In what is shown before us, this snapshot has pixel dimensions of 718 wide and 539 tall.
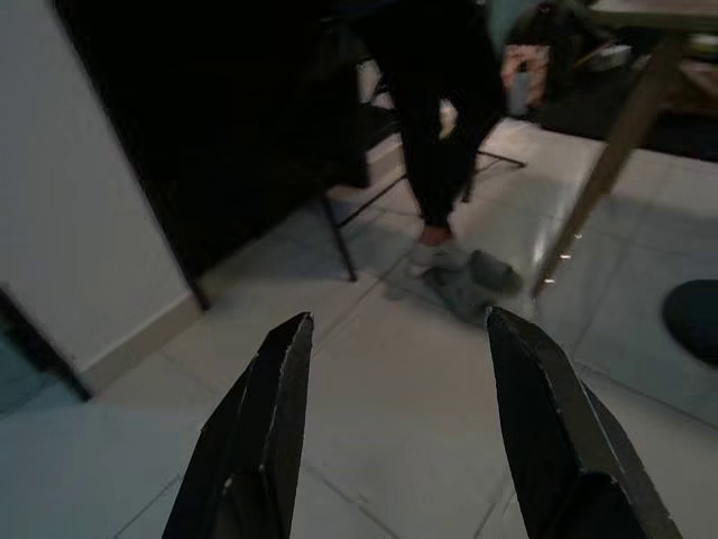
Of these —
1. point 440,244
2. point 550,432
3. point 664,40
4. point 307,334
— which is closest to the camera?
point 550,432

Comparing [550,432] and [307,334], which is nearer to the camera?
[550,432]

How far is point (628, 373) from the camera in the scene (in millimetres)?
991

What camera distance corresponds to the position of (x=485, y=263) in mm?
1200

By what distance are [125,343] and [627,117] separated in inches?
47.81

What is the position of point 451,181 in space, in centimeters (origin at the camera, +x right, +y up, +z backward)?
(21.2, 20.5, -108.6)

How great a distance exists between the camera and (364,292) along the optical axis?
1.249m

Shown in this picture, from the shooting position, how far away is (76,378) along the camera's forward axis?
1031 millimetres

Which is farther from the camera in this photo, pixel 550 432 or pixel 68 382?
pixel 68 382

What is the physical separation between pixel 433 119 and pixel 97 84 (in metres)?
0.681

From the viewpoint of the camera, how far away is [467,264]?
3.976ft

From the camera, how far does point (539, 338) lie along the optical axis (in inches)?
3.58

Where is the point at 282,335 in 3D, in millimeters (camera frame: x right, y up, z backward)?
(-15, -13, -87)

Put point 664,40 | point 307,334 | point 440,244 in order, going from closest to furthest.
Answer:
1. point 307,334
2. point 664,40
3. point 440,244

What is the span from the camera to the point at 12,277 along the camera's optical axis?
2.857 ft

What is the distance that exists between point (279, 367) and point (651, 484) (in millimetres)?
58

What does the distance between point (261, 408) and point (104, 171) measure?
3.317 ft

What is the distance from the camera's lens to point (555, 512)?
7.3 cm

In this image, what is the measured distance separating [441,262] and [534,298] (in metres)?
0.256

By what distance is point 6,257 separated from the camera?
852 mm

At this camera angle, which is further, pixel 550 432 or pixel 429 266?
pixel 429 266

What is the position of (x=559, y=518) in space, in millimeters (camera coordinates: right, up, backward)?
(31, -40, -72)

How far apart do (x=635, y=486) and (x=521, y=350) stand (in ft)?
0.092
